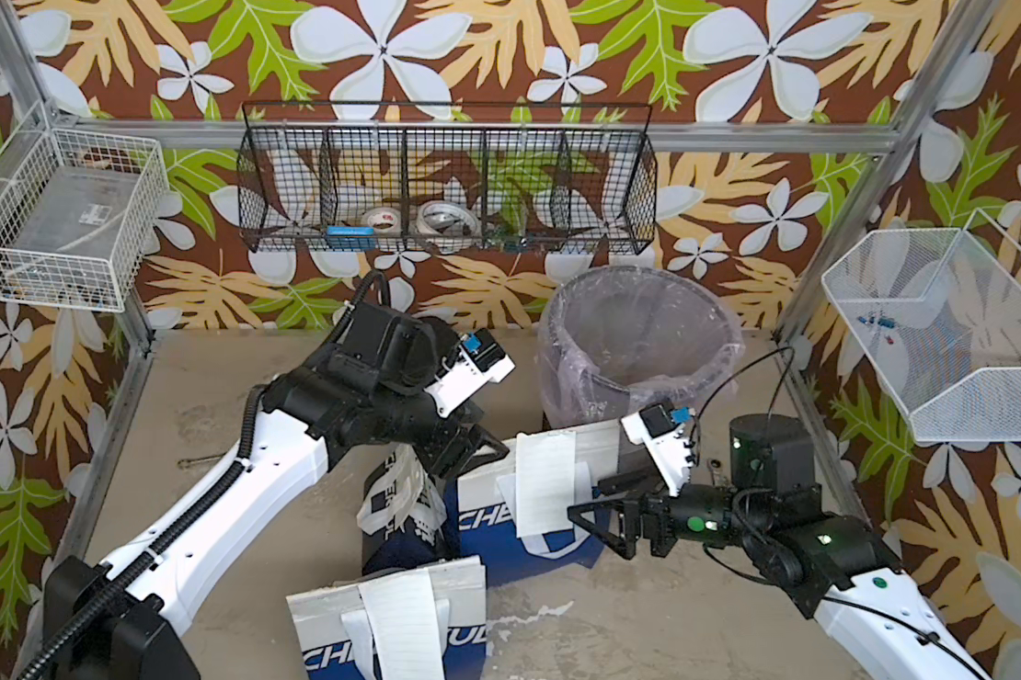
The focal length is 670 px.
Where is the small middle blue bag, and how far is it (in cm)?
(403, 545), 84.3 cm
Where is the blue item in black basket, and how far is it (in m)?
(340, 236), 0.918 m
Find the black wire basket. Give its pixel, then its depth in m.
(328, 175), 0.985 m
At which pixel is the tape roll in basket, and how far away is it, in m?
(445, 222), 0.989 m
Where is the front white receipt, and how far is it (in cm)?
(401, 610), 67.8 cm
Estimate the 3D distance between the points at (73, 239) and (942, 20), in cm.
112.8
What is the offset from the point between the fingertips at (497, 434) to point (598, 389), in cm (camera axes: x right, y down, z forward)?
12.7, -5.2, 5.1
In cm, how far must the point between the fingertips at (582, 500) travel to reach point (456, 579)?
17.0
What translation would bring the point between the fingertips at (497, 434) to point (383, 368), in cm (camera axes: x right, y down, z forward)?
-11.9, -6.7, -13.8
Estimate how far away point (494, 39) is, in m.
0.86
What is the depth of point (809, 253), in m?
1.14
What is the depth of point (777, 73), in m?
0.91
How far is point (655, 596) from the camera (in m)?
0.93
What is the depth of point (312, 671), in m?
0.71
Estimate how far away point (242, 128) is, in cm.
92.0
